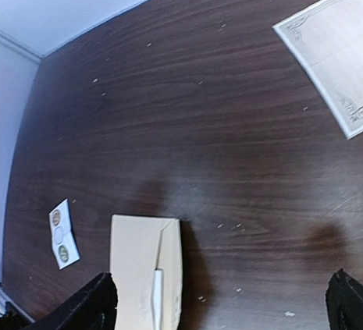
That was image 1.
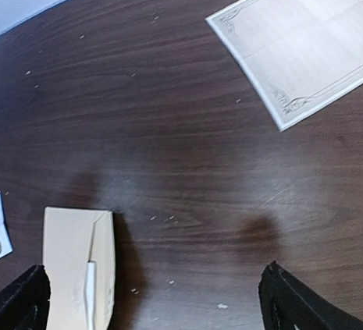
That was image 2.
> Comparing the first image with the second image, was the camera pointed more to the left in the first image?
yes
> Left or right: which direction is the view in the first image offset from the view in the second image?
left
